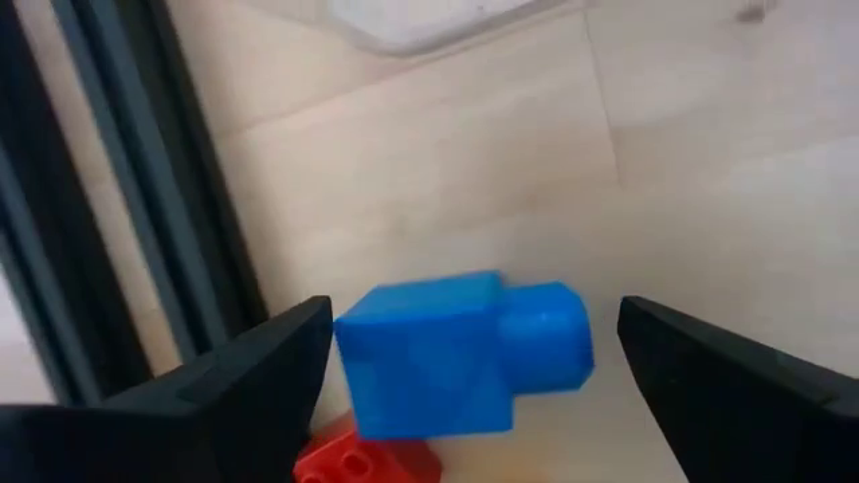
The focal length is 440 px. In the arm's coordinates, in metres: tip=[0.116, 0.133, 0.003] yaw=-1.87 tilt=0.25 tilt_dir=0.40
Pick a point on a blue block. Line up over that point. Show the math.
Blue block: pixel (457, 352)
Where the gripper would land: (473, 321)
Gap right in the image ≈ -0.003 m
Gap up in the image ≈ -0.002 m
Image right, in the arm's axes = (cos(yaw), sin(yaw)) = (cos(-1.87), sin(-1.87)) = (-0.295, -0.956)
Image up, in the arm's axes = (-sin(yaw), cos(yaw)) = (0.956, -0.295)
Move = gap right × image right + gap up × image up = -0.003 × (-0.295, -0.956) + (-0.002) × (0.956, -0.295) = (-0.001, 0.003) m
New position = tip + move = (0.116, 0.133) + (-0.001, 0.003) = (0.115, 0.136) m
Length of the move = √((-0.001)² + 0.003²) = 0.003 m
Lined up to begin with (within 0.02 m)? 0.003 < 0.02, so yes
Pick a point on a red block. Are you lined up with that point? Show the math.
Red block: pixel (365, 460)
Where the gripper would land: (473, 321)
Gap right in the image ≈ -0.028 m
Gap up in the image ≈ -0.041 m
Image right, in the arm's axes = (cos(yaw), sin(yaw)) = (cos(-1.87), sin(-1.87)) = (-0.295, -0.956)
Image up, in the arm's axes = (-sin(yaw), cos(yaw)) = (0.956, -0.295)
Move = gap right × image right + gap up × image up = -0.028 × (-0.295, -0.956) + (-0.041) × (0.956, -0.295) = (-0.031, 0.039) m
New position = tip + move = (0.116, 0.133) + (-0.031, 0.039) = (0.085, 0.172) m
Length of the move = √((-0.031)² + 0.039²) = 0.050 m
Lined up (within 0.02 m)? 0.050 ≥ 0.02, so no
